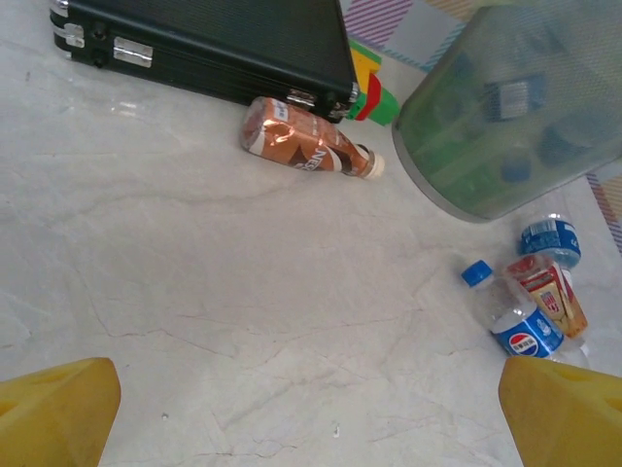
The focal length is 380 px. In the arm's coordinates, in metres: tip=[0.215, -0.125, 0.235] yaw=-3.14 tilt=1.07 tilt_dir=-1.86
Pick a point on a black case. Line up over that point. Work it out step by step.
Black case: pixel (238, 51)
Where the gripper would land: (161, 435)
Gap right in the picture ≈ 0.000 m
Gap up in the picture ≈ 0.323 m
Picture right, in the arm's axes = (cos(yaw), sin(yaw)) = (cos(-3.14), sin(-3.14)) = (-1.000, -0.002)
Picture up, in the arm's axes = (-sin(yaw), cos(yaw)) = (0.002, -1.000)
Move = gap right * picture right + gap up * picture up = 0.000 * (-1.000, -0.002) + 0.323 * (0.002, -1.000) = (0.001, -0.323) m
New position = tip + move = (0.215, -0.125) + (0.001, -0.323) = (0.216, -0.448) m
Distance to move = sqrt(0.001^2 + (-0.323)^2) = 0.323 m
Already lined up (within 0.02 m)? 0.323 >= 0.02, so no
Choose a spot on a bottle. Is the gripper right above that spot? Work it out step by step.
Bottle: pixel (503, 306)
Where the gripper would land: (161, 435)
Gap right in the picture ≈ 0.322 m
Gap up in the picture ≈ 0.125 m
Picture right, in the arm's axes = (cos(yaw), sin(yaw)) = (cos(-3.14), sin(-3.14)) = (-1.000, -0.002)
Picture up, in the arm's axes = (-sin(yaw), cos(yaw)) = (0.002, -1.000)
Move = gap right * picture right + gap up * picture up = 0.322 * (-1.000, -0.002) + 0.125 * (0.002, -1.000) = (-0.322, -0.126) m
New position = tip + move = (0.215, -0.125) + (-0.322, -0.126) = (-0.107, -0.251) m
Distance to move = sqrt((-0.322)^2 + (-0.126)^2) = 0.346 m
Lined up (within 0.02 m)? 0.346 >= 0.02, so no
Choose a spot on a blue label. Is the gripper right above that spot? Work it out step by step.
Blue label: pixel (535, 338)
Where the gripper would land: (161, 435)
Gap right in the picture ≈ 0.344 m
Gap up in the picture ≈ 0.092 m
Picture right, in the arm's axes = (cos(yaw), sin(yaw)) = (cos(-3.14), sin(-3.14)) = (-1.000, -0.002)
Picture up, in the arm's axes = (-sin(yaw), cos(yaw)) = (0.002, -1.000)
Move = gap right * picture right + gap up * picture up = 0.344 * (-1.000, -0.002) + 0.092 * (0.002, -1.000) = (-0.344, -0.093) m
New position = tip + move = (0.215, -0.125) + (-0.344, -0.093) = (-0.129, -0.218) m
Distance to move = sqrt((-0.344)^2 + (-0.093)^2) = 0.356 m
Lined up (within 0.02 m)? 0.356 >= 0.02, so no
